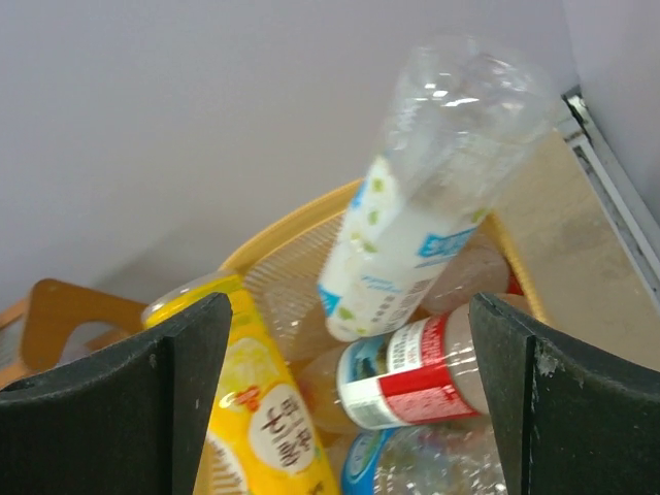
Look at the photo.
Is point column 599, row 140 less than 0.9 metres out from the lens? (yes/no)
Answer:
yes
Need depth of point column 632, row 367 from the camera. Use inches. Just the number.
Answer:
3.2
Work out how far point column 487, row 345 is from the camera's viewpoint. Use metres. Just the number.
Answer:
0.129
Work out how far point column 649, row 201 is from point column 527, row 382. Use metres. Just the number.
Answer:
0.476
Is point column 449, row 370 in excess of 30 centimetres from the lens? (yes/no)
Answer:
no
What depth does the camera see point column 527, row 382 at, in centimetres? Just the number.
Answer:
9.8
